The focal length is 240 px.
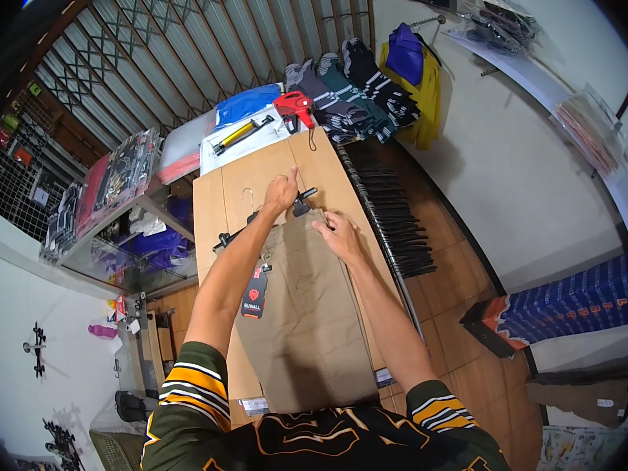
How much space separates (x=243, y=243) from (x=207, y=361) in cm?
21.7

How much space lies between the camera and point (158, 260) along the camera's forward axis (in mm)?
1327

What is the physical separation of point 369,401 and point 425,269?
53.6 centimetres

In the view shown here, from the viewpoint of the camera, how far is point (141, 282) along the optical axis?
1.578 metres

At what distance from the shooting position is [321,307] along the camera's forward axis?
532 mm

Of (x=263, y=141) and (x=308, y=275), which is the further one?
(x=263, y=141)

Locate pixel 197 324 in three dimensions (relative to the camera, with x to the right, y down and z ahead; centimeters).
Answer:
(-15.8, 11.9, 28.2)

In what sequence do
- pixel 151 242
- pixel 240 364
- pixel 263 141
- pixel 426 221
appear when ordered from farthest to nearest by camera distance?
pixel 426 221, pixel 151 242, pixel 263 141, pixel 240 364

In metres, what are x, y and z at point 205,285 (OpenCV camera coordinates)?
(-0.164, 0.074, 0.332)

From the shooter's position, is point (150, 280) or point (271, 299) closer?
point (271, 299)

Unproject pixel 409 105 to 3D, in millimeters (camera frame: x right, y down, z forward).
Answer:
(372, -506, 788)

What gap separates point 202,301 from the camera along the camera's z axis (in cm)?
30.9

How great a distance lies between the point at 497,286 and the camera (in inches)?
48.65

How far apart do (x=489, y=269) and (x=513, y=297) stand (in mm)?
453

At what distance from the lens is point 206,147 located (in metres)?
0.834

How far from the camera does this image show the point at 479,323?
1159mm

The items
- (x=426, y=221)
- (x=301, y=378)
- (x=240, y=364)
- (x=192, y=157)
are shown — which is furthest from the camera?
(x=426, y=221)

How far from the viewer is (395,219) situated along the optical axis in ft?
2.927

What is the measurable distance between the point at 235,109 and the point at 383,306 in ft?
3.345

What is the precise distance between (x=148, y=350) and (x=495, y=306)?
2228 mm

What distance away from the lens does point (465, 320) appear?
124.3 cm

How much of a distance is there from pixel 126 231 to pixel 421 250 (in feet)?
4.738

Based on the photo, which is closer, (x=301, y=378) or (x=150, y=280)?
(x=301, y=378)
